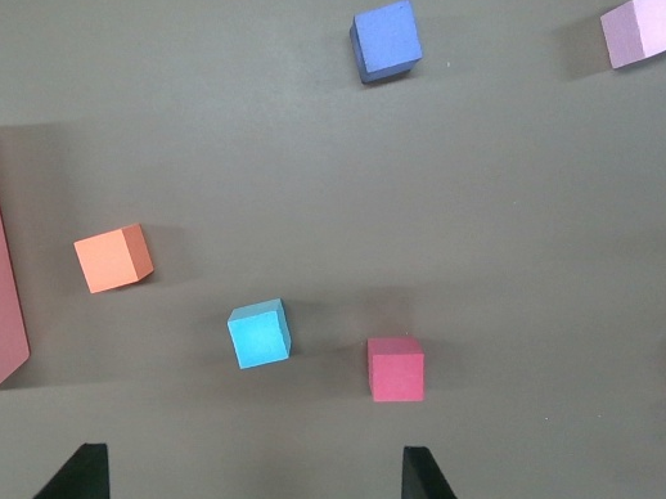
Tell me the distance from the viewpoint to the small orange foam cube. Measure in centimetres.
56.4 cm
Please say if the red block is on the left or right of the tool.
right
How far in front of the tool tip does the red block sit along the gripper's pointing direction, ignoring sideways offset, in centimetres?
40.5 cm
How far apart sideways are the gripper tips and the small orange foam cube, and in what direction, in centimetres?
left 18.8 cm
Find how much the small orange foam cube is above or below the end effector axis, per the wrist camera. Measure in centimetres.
up 3.7 cm
